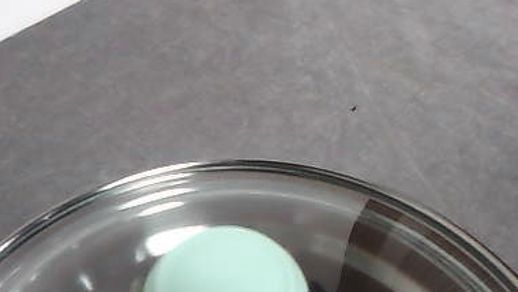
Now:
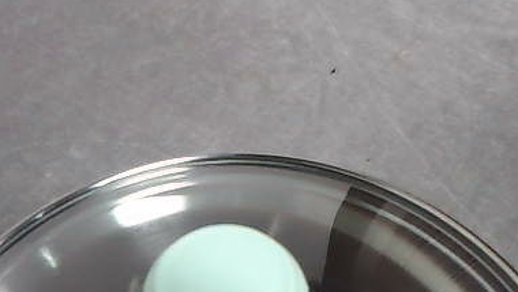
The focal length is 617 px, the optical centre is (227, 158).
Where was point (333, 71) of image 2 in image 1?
[353, 109]
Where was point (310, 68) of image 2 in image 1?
[331, 105]
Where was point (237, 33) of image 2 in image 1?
[263, 69]
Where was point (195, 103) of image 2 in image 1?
[220, 134]
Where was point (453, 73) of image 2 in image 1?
[470, 115]
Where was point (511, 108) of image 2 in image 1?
out of view
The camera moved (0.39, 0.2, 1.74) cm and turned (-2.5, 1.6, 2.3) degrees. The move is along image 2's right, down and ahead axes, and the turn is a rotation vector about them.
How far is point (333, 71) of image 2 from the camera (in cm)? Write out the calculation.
Same point in image 1: (353, 109)
Lens distortion: small
Corrected for the turn = (353, 109) rotated by (2.5, -1.6, -2.3) degrees = (333, 77)
Parallax in y = 77 − 71 = 6 px, too small to triangulate
Depth by eye ≈ 44.9 cm
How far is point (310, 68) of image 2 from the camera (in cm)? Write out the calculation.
Same point in image 1: (331, 105)
Lens distortion: small
Corrected for the turn = (331, 105) rotated by (2.5, -1.6, -2.3) degrees = (311, 74)
Parallax in y = 74 − 68 = 6 px, too small to triangulate
Depth by eye ≈ 45.0 cm
